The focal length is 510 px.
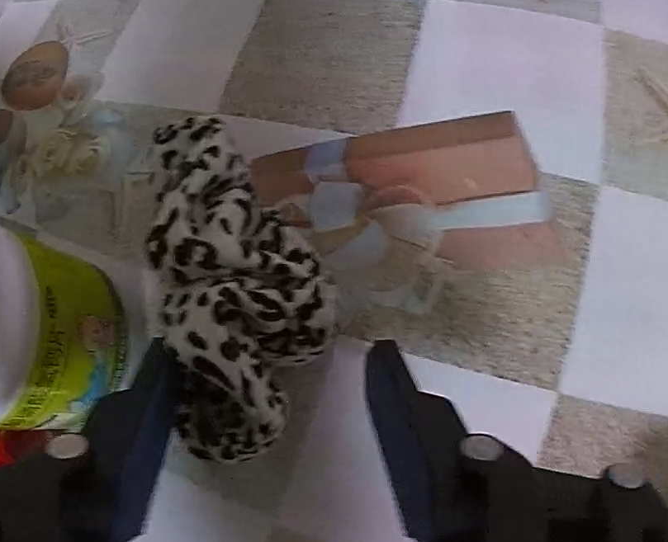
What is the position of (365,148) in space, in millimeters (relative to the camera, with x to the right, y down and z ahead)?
(10, -39, 159)

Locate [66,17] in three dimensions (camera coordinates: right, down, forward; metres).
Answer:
(-0.137, -0.131, 0.213)

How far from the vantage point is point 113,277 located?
17.0 centimetres

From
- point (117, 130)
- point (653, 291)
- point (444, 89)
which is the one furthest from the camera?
point (117, 130)

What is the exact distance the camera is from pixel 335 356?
14.7cm

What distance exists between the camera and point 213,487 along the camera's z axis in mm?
146

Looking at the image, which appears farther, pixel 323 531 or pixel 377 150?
pixel 377 150

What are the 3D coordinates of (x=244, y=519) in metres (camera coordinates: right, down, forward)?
(-0.025, 0.078, 0.142)

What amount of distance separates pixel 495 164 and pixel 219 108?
0.10 m

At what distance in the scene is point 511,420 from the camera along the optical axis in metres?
0.13

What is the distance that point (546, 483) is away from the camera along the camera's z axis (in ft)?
0.26

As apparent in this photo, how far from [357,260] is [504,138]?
0.197ft

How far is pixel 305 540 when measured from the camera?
137mm

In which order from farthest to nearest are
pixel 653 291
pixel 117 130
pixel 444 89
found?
pixel 117 130 → pixel 444 89 → pixel 653 291

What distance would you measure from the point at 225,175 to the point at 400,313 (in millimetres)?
63

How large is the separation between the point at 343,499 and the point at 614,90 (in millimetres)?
154

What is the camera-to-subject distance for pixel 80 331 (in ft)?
0.41

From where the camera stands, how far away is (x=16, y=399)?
0.11 m

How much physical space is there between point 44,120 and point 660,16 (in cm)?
26.5

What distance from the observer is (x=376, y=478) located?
13.7 cm

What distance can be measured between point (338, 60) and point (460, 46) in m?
0.04

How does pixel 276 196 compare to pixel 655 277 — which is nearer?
pixel 655 277

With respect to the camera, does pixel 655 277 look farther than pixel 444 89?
No
